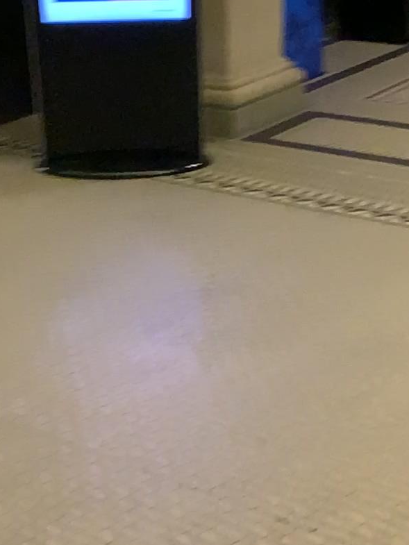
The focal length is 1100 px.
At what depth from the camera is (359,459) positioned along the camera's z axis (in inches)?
107

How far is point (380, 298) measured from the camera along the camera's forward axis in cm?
360

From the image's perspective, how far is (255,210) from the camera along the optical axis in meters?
4.46

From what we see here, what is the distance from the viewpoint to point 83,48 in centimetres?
477

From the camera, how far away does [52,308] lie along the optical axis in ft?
11.8

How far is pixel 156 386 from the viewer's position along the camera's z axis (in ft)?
10.1

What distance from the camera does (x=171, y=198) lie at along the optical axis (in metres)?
4.60
